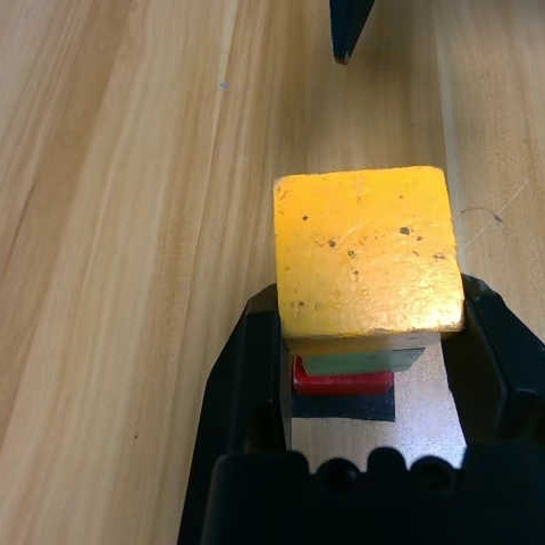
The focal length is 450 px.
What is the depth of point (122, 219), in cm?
25.1
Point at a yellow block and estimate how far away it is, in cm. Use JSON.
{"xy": [368, 277], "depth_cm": 10.8}
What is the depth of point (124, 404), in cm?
21.4
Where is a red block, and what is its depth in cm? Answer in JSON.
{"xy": [371, 383], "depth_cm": 17.8}
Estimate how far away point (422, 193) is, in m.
0.113
